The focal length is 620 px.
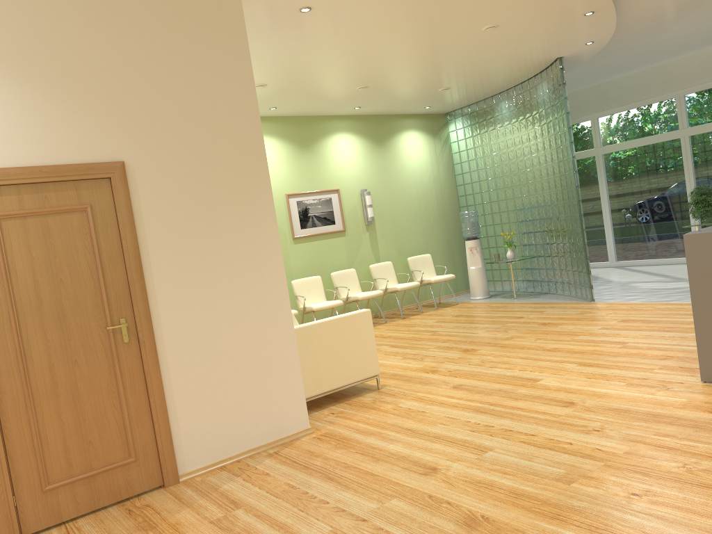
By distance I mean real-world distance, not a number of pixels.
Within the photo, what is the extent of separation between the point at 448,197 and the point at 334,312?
328 centimetres

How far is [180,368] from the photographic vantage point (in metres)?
4.10

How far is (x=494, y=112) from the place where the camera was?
34.1ft

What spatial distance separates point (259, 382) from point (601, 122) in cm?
984

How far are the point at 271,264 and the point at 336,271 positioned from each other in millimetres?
5297

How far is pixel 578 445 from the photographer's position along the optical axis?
144 inches

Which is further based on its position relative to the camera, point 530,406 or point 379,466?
point 530,406

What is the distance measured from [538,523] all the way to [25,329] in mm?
2973

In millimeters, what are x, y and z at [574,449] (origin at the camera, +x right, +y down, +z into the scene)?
(1280, 1068, 3609)

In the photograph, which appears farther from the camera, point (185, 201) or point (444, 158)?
point (444, 158)

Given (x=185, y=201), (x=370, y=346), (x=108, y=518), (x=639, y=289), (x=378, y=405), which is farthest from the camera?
(x=639, y=289)

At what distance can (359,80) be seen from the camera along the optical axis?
7874 mm

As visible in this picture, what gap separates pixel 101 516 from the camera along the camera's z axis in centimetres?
370

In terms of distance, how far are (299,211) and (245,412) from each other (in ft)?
17.9

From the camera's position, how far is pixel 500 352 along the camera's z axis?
20.8 ft

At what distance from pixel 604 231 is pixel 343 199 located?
18.2 ft

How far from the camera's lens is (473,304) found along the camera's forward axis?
992cm

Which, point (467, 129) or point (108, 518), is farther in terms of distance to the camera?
point (467, 129)

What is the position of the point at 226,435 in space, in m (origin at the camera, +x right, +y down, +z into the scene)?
(-0.90, 1.17, 4.27)

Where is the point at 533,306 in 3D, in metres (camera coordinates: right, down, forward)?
(2.55, 0.57, 8.83)

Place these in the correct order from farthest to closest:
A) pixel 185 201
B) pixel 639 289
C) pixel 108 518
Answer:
pixel 639 289
pixel 185 201
pixel 108 518

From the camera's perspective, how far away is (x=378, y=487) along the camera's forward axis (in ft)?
11.5

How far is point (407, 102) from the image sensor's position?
32.1ft
